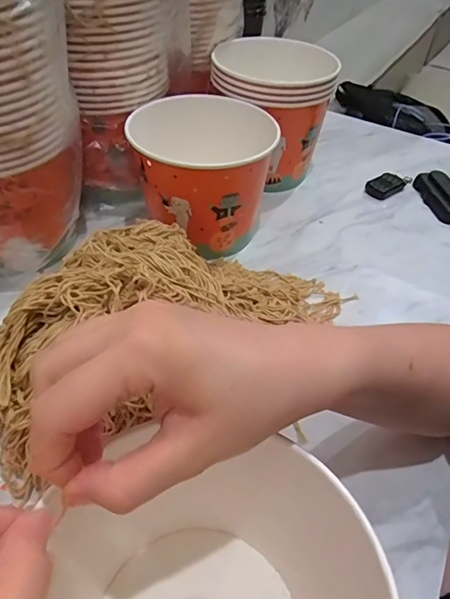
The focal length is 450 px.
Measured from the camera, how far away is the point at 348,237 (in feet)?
1.86

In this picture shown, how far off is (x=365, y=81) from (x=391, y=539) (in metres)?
2.02

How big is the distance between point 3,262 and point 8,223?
4.5 centimetres

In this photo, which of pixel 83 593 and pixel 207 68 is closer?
pixel 83 593

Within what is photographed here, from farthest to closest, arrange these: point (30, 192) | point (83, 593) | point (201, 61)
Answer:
point (201, 61) → point (30, 192) → point (83, 593)

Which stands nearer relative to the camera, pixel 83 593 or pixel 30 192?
pixel 83 593

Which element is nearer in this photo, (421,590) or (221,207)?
(421,590)

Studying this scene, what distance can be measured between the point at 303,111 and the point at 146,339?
458 millimetres

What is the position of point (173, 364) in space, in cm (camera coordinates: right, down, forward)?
(-2.0, 2.6, 18.0)

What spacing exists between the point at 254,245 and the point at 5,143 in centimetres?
28.8

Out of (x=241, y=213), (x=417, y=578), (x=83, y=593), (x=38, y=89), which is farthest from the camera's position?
(x=241, y=213)

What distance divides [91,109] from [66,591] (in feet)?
1.44

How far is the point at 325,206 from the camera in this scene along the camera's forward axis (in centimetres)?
61.5

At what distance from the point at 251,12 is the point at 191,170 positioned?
1.310 feet

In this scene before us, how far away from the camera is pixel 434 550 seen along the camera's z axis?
1.087ft

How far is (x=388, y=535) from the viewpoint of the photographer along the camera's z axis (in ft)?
1.10

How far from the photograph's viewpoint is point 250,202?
0.49 m

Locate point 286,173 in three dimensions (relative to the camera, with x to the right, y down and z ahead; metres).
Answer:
(0.085, -0.173, 0.617)

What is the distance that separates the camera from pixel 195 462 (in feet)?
0.63

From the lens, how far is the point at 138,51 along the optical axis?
469 mm

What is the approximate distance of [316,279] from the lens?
1.691 feet

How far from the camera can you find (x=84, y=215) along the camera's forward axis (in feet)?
1.86

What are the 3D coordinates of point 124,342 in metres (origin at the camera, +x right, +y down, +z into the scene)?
(-0.040, 0.017, 0.180)
